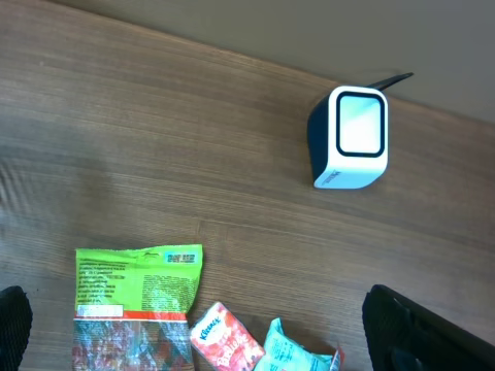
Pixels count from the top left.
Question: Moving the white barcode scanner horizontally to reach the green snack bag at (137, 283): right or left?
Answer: Left.

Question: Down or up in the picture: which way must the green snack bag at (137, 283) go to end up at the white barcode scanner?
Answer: Up.

